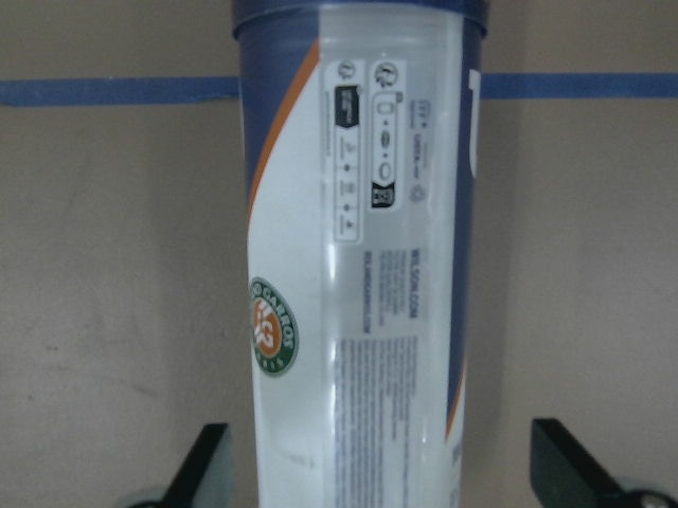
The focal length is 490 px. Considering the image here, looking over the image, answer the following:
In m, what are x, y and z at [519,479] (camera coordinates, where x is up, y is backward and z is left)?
(-0.106, -0.232, -0.085)

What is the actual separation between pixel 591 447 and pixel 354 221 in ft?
0.598

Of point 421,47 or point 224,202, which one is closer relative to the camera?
point 421,47

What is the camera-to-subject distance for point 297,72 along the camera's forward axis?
12.4 centimetres

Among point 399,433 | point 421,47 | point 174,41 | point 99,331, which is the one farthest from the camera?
point 99,331

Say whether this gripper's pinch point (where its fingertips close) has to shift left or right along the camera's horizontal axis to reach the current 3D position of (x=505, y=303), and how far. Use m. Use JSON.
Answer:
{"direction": "right", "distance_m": 0.060}

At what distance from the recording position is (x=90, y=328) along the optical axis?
0.677ft

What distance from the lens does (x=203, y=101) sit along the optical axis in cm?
19.1

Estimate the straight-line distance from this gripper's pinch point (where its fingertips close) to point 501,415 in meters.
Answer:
0.090

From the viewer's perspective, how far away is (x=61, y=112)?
0.620ft

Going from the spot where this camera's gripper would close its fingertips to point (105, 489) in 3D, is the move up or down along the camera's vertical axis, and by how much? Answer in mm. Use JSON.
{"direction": "down", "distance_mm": 48}

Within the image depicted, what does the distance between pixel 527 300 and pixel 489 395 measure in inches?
1.84

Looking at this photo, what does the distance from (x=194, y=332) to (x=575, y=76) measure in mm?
188

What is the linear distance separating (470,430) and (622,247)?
105mm

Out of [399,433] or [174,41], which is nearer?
[399,433]

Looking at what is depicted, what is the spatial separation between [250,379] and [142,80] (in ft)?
0.425

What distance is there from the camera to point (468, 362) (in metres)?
0.219

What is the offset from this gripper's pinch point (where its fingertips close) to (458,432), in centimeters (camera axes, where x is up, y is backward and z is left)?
(0.0, 0.0, -2.6)

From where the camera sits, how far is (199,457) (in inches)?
4.88

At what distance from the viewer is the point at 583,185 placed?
0.674 ft

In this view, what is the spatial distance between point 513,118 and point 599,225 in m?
0.060

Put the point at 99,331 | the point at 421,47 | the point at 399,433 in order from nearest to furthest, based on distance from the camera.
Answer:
the point at 421,47, the point at 399,433, the point at 99,331

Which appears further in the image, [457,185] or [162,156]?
[162,156]

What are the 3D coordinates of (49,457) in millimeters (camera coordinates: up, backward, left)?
(-90, -217, 129)

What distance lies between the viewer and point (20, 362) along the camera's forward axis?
208 mm

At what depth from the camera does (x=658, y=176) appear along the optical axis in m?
0.207

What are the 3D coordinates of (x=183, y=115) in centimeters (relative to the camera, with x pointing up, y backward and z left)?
(5.5, -19.2, 6.1)
